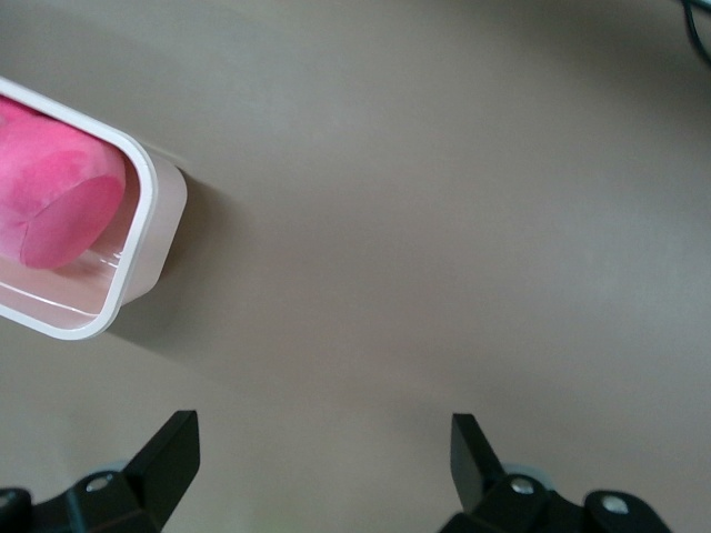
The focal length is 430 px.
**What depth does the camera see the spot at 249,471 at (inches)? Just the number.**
25

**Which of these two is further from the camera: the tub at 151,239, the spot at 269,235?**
spot at 269,235

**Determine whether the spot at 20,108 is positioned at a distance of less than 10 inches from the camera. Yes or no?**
no

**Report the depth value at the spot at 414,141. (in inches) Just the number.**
22

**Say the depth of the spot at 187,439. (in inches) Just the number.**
6

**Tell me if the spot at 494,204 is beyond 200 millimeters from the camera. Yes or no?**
yes

